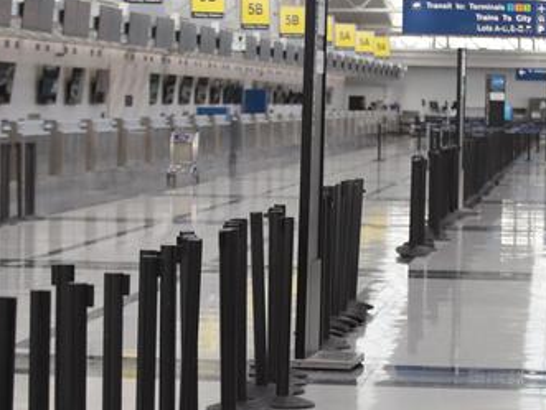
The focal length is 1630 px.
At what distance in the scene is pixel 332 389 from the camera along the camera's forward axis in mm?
8986

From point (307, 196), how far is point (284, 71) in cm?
6198

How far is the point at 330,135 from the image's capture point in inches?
2005

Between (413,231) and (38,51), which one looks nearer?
(413,231)

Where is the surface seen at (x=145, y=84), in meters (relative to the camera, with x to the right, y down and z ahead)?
(-3.80, -3.60, 48.55)

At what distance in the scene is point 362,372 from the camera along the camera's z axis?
9.53m

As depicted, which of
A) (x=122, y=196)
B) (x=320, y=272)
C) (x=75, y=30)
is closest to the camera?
(x=320, y=272)

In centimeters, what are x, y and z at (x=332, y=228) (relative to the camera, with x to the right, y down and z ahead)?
(40, 15, 1092)

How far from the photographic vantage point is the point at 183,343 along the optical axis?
735cm

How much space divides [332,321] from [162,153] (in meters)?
23.6

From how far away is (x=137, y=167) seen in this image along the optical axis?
1295 inches

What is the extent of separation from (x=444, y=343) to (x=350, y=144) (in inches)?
1781

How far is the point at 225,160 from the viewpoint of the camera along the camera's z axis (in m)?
38.7

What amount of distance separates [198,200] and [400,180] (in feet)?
29.3

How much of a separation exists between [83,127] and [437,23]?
826 centimetres

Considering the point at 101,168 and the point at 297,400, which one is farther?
the point at 101,168

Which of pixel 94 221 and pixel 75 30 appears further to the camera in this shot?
pixel 75 30

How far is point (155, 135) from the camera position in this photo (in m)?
34.3

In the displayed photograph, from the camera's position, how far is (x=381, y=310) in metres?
12.5

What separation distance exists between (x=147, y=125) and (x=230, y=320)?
90.2 feet

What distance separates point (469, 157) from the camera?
87.9ft

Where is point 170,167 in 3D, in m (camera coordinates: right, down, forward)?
(-1.92, -0.71, 30.53)

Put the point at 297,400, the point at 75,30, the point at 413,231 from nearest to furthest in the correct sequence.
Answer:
the point at 297,400
the point at 413,231
the point at 75,30
